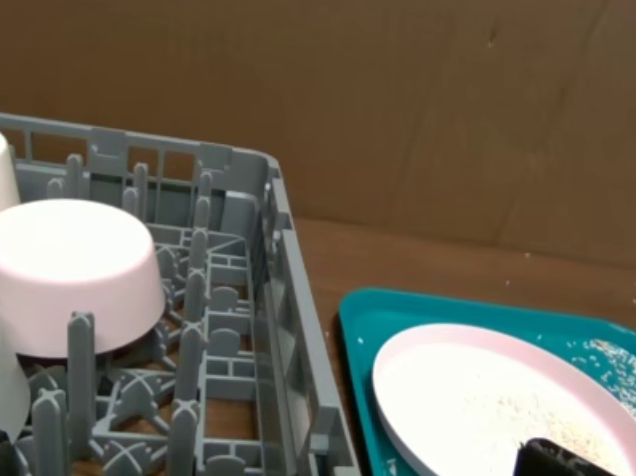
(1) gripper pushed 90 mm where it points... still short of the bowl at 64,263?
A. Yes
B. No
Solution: A.
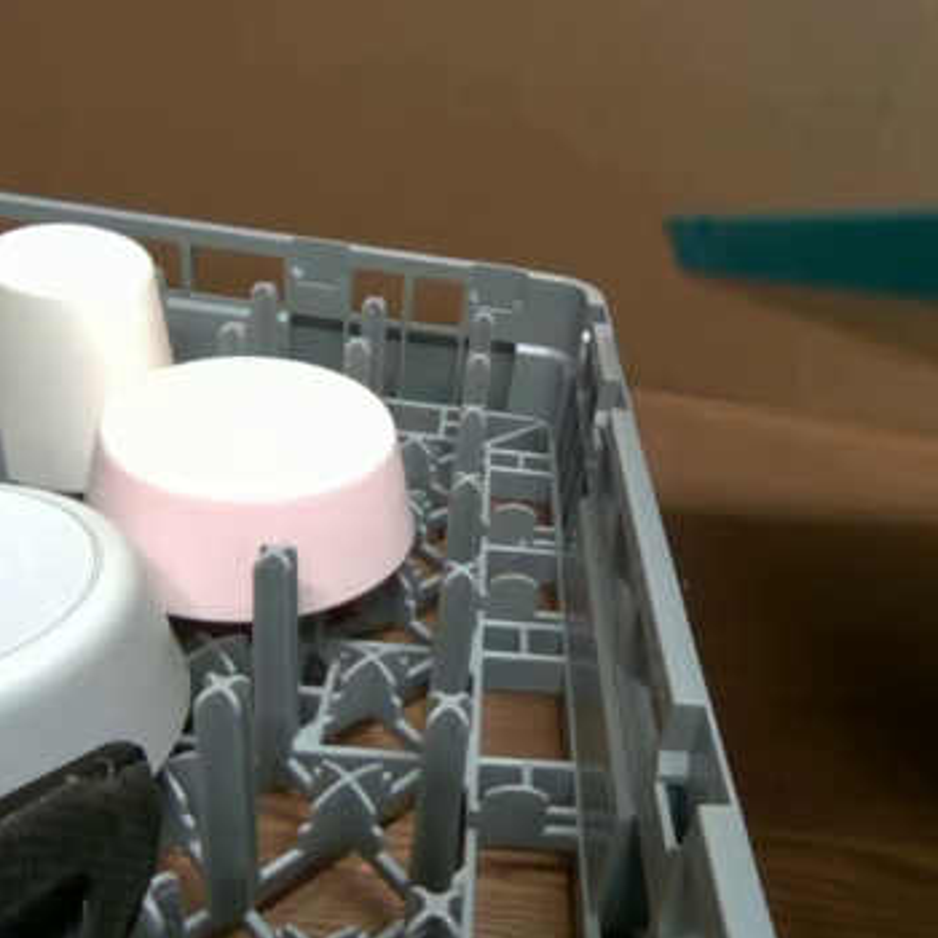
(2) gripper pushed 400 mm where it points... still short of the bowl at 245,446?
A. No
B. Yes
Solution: A.
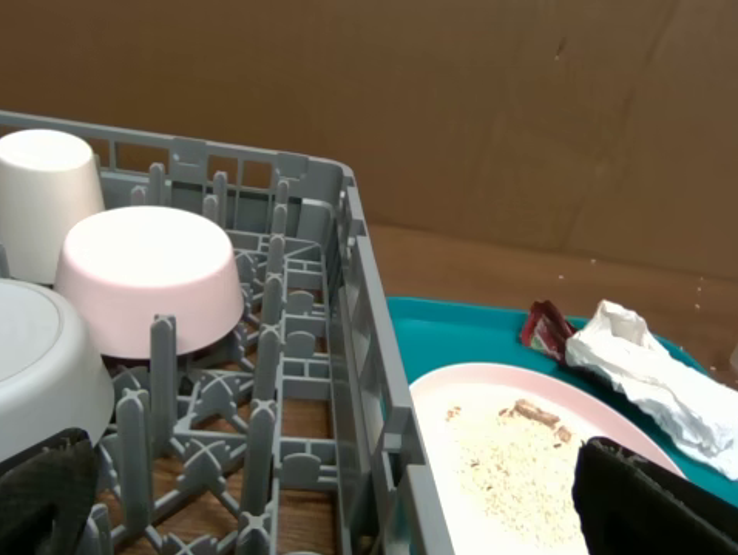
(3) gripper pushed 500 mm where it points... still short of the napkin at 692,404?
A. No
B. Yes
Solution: A.
